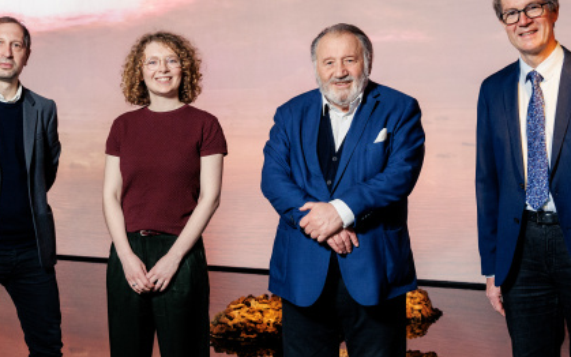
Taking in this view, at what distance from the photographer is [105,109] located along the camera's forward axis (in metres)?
7.53

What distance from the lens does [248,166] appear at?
7.16 meters

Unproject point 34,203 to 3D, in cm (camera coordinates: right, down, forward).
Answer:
(-86, 9, 325)

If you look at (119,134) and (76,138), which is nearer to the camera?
(119,134)

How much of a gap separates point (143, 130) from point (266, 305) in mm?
2704

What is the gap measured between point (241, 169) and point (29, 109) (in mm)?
3947

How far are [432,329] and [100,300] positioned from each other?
7.30ft

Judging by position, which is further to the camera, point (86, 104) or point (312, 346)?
point (86, 104)

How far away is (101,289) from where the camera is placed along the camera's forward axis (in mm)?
6740

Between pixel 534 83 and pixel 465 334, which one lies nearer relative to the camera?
pixel 534 83

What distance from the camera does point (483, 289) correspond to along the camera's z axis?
23.0ft

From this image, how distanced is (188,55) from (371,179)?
74cm

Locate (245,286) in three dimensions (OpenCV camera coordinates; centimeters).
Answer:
(-27, 73, 646)

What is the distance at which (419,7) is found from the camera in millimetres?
6723

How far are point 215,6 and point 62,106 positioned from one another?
60.8 inches

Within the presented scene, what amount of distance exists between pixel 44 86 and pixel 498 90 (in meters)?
5.54

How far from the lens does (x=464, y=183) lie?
265 inches

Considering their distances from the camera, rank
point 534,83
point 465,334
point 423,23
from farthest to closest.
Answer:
point 423,23 → point 465,334 → point 534,83

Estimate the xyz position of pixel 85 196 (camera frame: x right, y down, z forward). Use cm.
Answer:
(-162, 15, 765)

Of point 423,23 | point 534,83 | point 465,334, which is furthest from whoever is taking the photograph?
point 423,23

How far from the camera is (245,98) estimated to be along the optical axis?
7158 mm

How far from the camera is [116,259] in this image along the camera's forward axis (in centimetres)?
309

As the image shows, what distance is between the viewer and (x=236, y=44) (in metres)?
7.17
